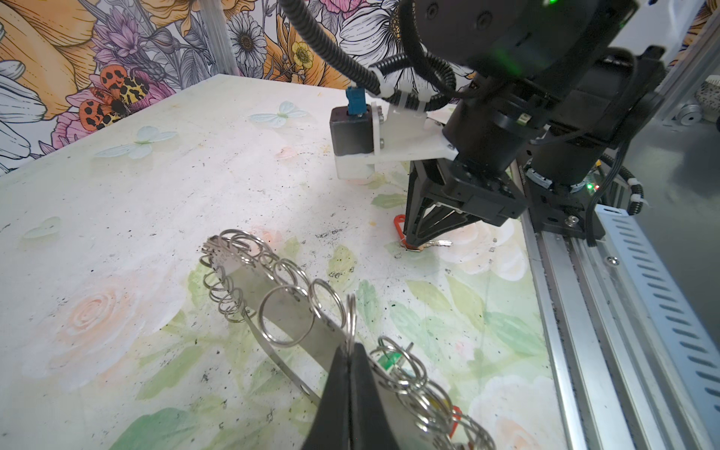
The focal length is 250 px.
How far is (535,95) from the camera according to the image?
156mm

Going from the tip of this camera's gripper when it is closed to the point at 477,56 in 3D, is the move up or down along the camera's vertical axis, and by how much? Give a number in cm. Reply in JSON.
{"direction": "up", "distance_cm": 11.7}

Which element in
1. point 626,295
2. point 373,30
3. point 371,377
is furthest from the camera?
point 373,30

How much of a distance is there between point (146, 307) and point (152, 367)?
0.185 feet

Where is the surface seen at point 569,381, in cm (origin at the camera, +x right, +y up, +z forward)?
(16.7, -11.8, 19.2)

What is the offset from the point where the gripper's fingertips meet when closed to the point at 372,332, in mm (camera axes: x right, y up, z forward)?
(19, -41, 120)

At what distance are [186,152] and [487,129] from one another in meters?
0.435

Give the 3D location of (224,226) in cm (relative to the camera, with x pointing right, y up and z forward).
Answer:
(-14.9, -1.1, 29.8)

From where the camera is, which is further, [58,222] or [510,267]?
[58,222]

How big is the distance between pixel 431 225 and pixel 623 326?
0.180 meters

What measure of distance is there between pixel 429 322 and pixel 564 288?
144mm

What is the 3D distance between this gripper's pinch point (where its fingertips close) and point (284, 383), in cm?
12.4

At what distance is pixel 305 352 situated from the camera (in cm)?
20.3

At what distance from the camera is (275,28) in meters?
0.645

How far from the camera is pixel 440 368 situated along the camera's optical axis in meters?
0.195

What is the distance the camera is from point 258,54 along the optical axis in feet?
2.305

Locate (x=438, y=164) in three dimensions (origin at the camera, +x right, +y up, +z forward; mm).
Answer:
(66, 36, 189)

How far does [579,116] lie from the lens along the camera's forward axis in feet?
0.850

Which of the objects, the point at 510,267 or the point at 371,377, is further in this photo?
the point at 510,267

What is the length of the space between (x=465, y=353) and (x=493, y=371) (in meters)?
0.021

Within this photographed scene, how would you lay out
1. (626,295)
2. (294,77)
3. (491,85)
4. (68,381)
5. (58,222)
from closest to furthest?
(491,85) → (68,381) → (626,295) → (58,222) → (294,77)

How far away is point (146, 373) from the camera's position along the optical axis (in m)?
0.193

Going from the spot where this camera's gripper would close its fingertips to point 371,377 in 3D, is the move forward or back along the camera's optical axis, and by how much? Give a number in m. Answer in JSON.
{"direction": "back", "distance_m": 0.017}

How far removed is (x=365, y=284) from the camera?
246mm

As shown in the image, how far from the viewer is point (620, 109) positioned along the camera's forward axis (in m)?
0.247

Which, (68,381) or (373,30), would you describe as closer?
(68,381)

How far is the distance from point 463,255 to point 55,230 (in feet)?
1.530
